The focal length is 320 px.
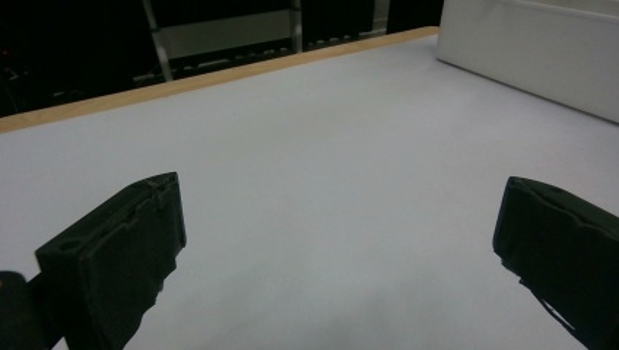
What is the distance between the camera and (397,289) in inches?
7.20

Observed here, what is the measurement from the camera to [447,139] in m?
0.30

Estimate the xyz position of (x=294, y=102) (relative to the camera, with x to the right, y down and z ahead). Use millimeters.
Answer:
(-18, -84, 367)

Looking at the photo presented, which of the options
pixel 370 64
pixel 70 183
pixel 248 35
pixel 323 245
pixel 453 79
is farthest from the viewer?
pixel 248 35

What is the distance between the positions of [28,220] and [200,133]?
15.0 centimetres

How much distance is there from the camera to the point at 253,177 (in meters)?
0.26

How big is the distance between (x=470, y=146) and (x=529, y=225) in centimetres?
24.5

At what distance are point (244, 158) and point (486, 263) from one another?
202mm

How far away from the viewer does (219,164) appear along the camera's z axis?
27.6cm

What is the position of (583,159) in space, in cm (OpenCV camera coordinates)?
(24.3, -1.4, 28.0)

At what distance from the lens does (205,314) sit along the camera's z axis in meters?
0.17

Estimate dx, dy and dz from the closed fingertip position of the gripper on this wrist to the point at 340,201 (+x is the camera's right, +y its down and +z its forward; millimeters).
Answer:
(14, 12, 126)

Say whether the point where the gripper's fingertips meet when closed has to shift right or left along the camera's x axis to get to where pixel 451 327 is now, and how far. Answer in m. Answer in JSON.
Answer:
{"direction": "right", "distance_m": 0.065}

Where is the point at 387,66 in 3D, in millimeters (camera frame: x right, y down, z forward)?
(112, -157, 455)

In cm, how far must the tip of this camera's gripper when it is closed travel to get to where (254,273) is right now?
10.2

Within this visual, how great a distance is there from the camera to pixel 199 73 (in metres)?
2.04

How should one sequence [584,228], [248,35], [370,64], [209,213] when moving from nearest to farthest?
[584,228]
[209,213]
[370,64]
[248,35]

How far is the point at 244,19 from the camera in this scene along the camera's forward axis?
64.28 inches

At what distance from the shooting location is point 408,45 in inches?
20.81

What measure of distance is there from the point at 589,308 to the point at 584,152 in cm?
30.3

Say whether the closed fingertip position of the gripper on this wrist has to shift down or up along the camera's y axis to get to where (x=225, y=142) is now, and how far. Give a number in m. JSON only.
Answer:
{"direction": "up", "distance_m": 0.039}

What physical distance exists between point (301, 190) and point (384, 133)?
116 mm

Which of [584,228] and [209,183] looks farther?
[209,183]

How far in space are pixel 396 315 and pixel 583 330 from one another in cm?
11.5

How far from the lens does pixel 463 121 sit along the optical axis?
13.05 inches

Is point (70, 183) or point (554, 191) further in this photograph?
point (70, 183)

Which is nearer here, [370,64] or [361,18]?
[370,64]
